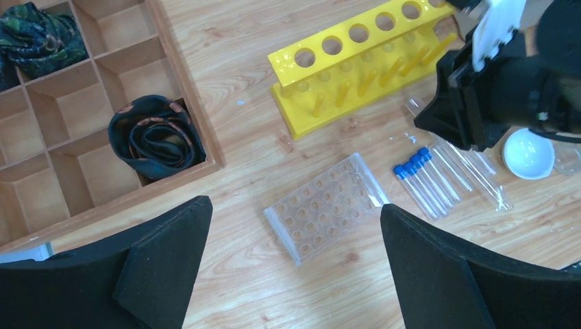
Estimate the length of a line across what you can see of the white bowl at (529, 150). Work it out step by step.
Physical size: about 6.5 cm
Edge pixels: (505, 143), (552, 168)
Size in pixels = sqrt((552 - 505)^2 + (168 - 143)^2) = 53 px
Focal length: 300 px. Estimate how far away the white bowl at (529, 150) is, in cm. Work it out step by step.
Depth = focal length * physical size / size in pixels = 300 * 6.5 / 53 = 36.8 cm
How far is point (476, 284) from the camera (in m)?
0.068
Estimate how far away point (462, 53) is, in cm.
23.5
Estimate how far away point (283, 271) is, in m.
0.369
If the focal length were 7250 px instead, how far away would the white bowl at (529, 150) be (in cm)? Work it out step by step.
Depth = focal length * physical size / size in pixels = 7250 * 6.5 / 53 = 889.2 cm
